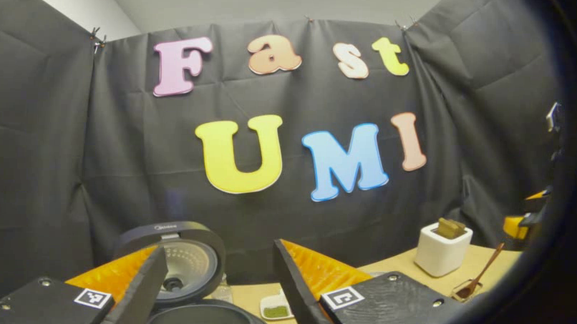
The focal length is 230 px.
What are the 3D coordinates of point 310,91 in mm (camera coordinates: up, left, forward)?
(368, -116, 1039)

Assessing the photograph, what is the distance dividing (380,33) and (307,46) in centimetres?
63.1

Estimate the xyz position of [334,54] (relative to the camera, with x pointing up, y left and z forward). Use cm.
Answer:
(65.1, -29.6, 112.8)

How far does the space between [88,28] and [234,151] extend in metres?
1.356

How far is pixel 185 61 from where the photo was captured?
0.979 m

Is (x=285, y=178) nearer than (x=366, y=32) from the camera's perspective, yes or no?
Yes

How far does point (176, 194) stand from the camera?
0.849m

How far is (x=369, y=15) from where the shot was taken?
252.7 cm

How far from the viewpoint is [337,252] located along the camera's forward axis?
927mm

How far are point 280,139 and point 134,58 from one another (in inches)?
37.11

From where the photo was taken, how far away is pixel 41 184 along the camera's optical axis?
18.53 inches

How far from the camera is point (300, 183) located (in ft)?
3.110

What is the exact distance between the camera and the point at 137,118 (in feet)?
2.837

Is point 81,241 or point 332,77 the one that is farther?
point 332,77

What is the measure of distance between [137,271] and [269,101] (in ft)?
3.207

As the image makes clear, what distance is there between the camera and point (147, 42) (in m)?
0.949

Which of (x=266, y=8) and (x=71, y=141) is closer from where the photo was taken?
(x=71, y=141)

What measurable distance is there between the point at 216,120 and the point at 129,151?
1.427 ft

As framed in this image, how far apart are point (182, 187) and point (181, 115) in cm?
37.1

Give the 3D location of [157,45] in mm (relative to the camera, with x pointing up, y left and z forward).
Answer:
(741, 702, 958)

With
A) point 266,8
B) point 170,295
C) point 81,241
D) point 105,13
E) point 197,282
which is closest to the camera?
point 170,295

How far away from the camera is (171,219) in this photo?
0.828 meters

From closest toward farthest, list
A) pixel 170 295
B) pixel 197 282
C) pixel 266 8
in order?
pixel 170 295 → pixel 197 282 → pixel 266 8
